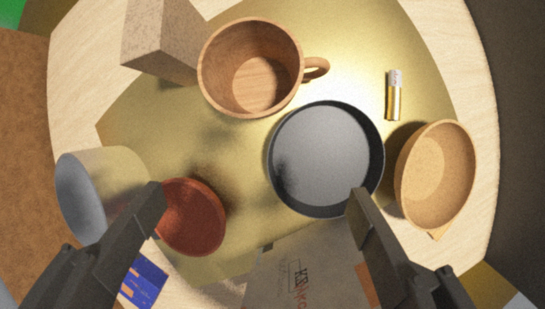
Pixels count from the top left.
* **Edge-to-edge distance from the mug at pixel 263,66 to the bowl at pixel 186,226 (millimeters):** 88
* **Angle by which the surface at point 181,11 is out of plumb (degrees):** 0
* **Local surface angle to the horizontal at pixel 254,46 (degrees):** 86
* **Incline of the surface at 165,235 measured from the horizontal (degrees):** 79
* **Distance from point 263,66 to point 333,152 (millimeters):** 134
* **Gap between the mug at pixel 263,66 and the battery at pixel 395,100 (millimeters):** 95
